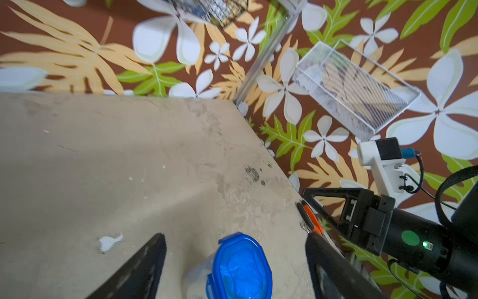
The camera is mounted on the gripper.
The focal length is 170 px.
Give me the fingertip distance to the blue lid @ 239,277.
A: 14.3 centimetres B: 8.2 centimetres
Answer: A: 14.3 centimetres
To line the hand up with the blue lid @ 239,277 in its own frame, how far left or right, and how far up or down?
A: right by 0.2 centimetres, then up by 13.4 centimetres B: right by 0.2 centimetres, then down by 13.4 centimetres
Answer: B: right by 0.2 centimetres, then down by 13.4 centimetres
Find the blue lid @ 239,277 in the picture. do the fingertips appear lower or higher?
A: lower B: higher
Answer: B: higher
